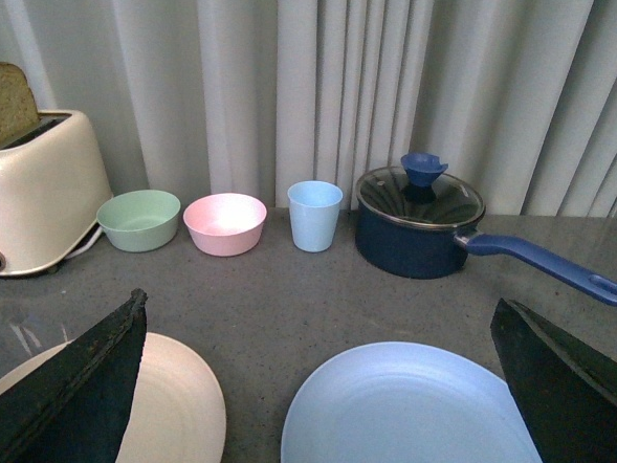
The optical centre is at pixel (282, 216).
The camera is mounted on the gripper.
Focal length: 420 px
<question>Along the camera axes (x right, y down, z forward), how far is the dark blue saucepan from the camera in each direction? Give signed values in inches.</question>
<answer>(6.7, -0.1, 20.3)</answer>
